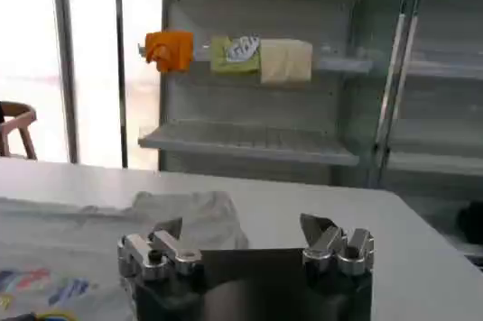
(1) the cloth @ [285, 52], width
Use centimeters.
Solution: Maybe 18.5 cm.
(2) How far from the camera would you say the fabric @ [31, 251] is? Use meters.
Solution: That's 0.391 m.
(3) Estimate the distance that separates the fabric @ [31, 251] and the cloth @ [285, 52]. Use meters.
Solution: The distance is about 1.002 m.
